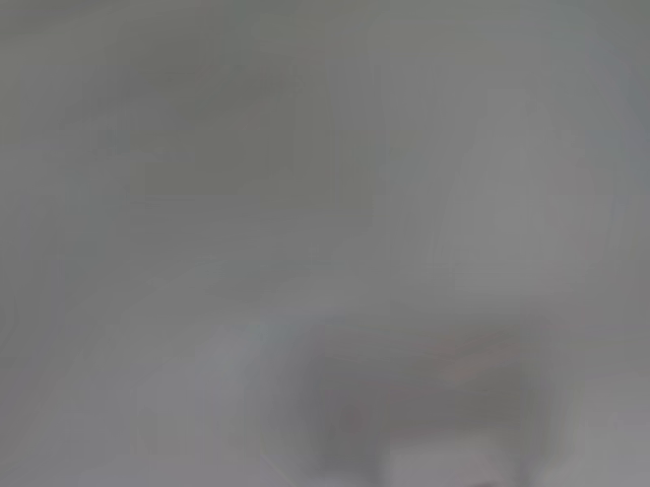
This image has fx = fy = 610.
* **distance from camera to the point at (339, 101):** 23cm
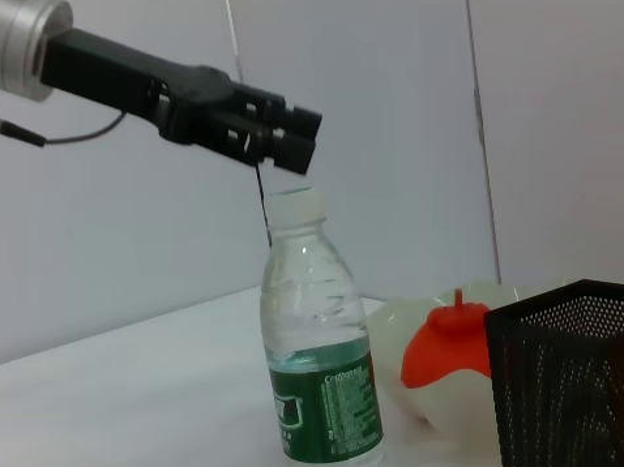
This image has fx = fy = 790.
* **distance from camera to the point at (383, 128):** 79cm
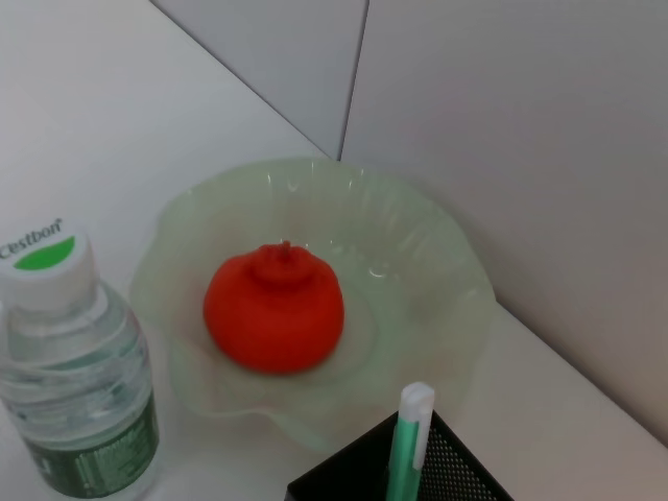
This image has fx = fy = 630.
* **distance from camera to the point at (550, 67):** 35cm
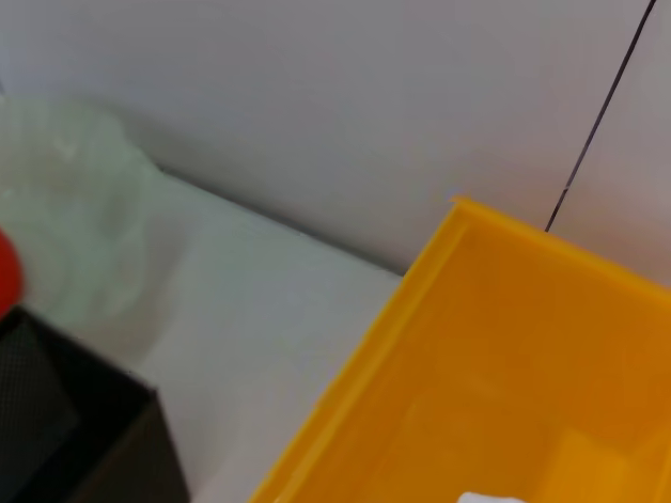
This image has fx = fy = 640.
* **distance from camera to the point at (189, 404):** 35cm
